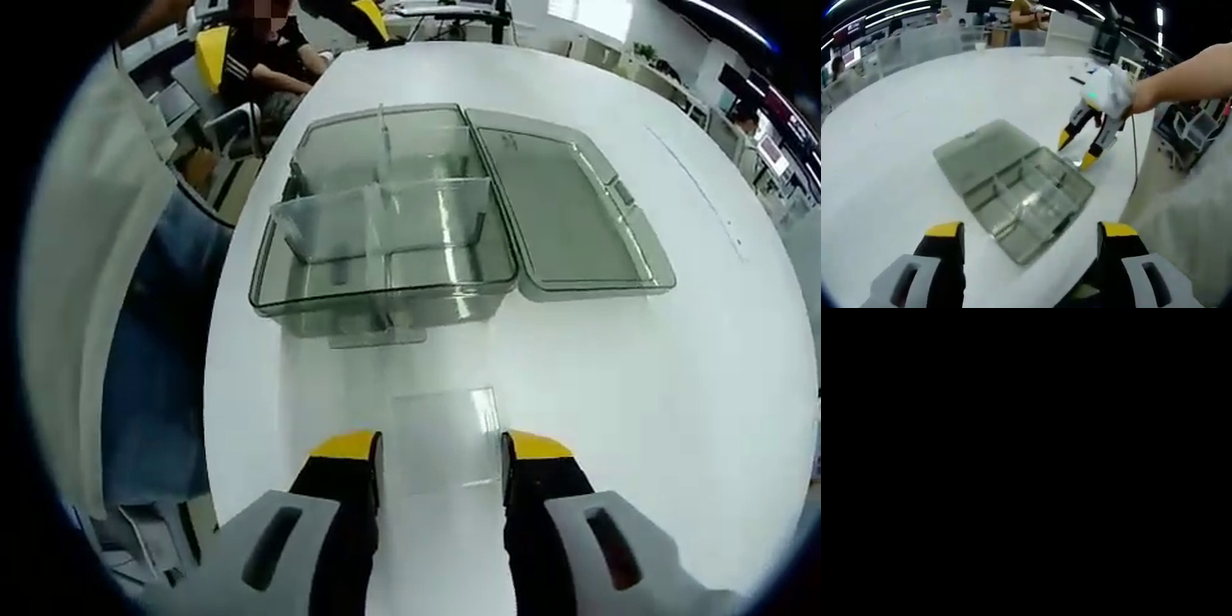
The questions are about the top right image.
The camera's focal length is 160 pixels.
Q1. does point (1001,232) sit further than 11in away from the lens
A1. no

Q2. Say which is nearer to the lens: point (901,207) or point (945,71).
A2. point (901,207)

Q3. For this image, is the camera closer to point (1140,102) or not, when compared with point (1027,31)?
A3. yes

